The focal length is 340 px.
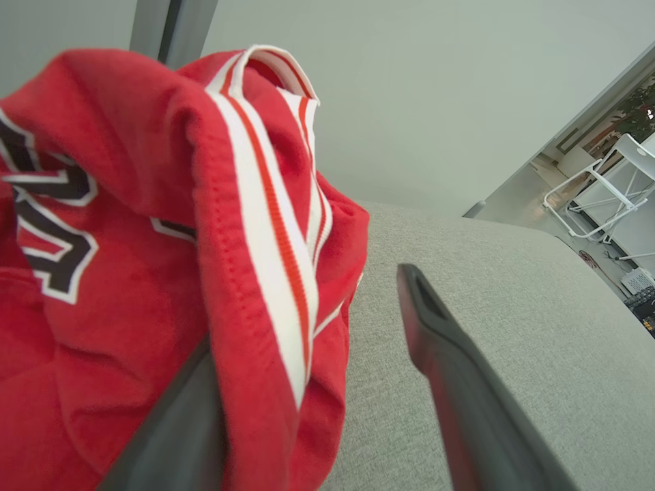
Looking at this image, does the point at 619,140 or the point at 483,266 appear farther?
the point at 619,140

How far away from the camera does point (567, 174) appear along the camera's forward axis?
3908mm

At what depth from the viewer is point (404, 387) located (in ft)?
0.74

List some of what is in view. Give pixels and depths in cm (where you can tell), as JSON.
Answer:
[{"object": "white chair", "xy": [610, 183]}, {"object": "lettered jersey", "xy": [113, 273], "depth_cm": 10.1}]

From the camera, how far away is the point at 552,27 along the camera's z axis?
63.3 centimetres

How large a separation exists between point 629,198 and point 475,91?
119.61 inches

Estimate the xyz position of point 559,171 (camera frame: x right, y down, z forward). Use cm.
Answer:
(280.1, -89.2, 398.7)

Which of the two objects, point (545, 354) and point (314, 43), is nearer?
point (545, 354)

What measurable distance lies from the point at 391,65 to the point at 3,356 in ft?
2.02

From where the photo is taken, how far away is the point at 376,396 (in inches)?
8.29

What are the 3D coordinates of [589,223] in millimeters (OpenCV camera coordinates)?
(2546, -215, 3209)

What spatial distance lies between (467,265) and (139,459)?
0.41 m

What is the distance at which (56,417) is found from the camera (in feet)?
0.29

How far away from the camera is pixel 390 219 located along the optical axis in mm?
397

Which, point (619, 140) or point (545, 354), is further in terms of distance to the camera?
point (619, 140)

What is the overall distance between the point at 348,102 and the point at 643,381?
0.61 metres

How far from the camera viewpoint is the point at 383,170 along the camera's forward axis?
2.540 feet

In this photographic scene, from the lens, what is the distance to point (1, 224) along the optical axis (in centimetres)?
10.4
